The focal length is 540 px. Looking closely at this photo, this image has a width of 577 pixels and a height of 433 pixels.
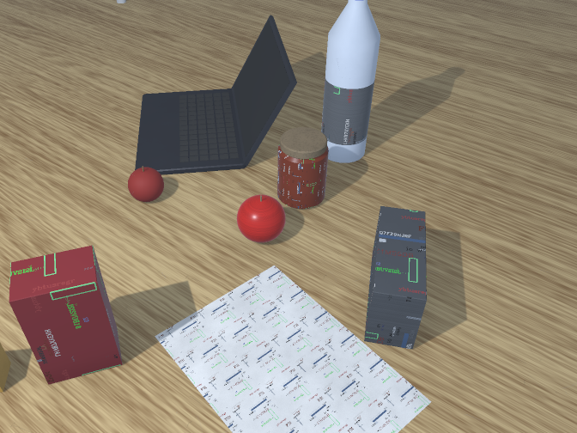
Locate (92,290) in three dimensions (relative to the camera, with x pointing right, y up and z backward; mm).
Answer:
(-217, -82, -591)

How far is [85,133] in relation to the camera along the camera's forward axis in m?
1.104

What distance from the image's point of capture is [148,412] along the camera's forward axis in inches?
25.19

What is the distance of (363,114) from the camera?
3.231 ft

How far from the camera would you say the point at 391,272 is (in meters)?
0.689

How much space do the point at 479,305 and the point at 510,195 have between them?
0.282 meters

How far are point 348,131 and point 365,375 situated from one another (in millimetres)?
470

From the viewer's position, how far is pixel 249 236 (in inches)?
33.01

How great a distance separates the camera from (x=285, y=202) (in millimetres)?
930

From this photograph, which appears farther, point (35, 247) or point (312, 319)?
point (35, 247)

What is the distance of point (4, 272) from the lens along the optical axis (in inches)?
31.65

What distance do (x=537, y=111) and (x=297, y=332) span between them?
0.806m

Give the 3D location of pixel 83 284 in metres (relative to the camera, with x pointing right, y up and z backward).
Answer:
(-0.223, -0.075, -0.581)

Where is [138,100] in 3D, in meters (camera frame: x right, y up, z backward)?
(-0.339, 0.262, -1.212)

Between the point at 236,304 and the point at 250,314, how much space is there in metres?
0.027

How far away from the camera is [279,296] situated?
0.783 m

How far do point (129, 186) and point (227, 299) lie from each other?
0.285 metres

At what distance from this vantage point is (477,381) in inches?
27.09

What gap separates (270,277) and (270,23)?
585 millimetres
